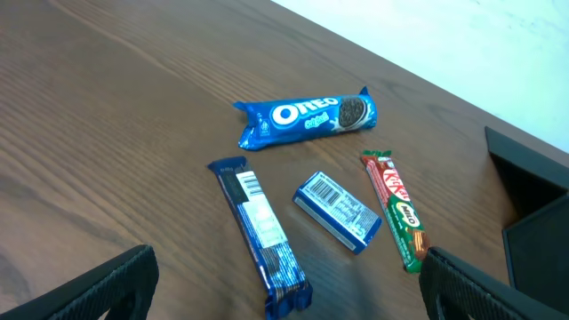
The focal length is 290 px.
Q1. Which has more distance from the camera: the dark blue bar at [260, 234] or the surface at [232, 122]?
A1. The surface at [232, 122].

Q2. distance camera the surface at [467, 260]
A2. 29.1 cm.

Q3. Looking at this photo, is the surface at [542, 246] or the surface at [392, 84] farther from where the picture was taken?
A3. The surface at [392, 84].

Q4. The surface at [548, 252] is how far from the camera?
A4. 26.2 cm.

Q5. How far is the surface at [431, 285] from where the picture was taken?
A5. 8.8 cm.

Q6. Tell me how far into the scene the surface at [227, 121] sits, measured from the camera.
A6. 32.1 cm.

